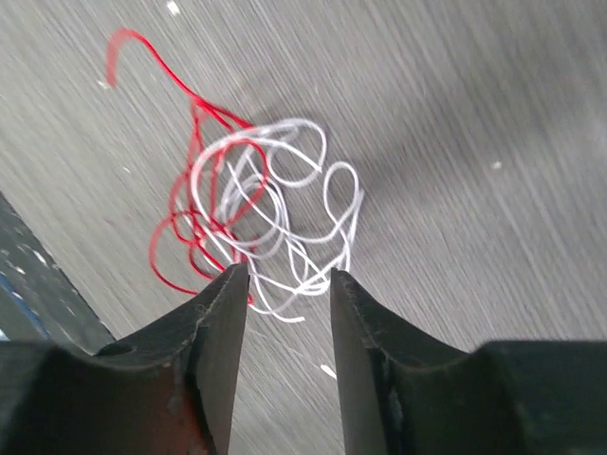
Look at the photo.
### Depth reading at the surface at (249, 218) (millimeters)? Roughly is fine. Digits only.
239

### Which has the larger depth value, the surface at (248, 425) or the surface at (432, 77)?
surface at (248, 425)

### Guess how far the surface at (495, 227) is from the lens. Use millimeters. Roughly is fine. Digits only.
204

### what is distance of the surface at (101, 310) to the camera
Use millimeters. Roughly is fine. Digits only.
306

### What's the depth of the surface at (77, 305) in this frame (millimeters)? Roughly is fine. Digits only.
311

### The surface at (395, 204) — depth (millimeters)? Roughly is fine. Digits only.
212

